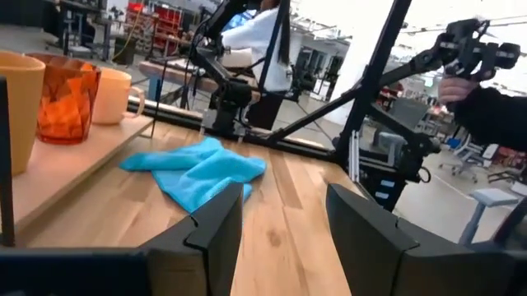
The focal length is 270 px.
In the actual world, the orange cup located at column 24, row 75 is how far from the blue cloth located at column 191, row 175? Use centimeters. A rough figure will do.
26
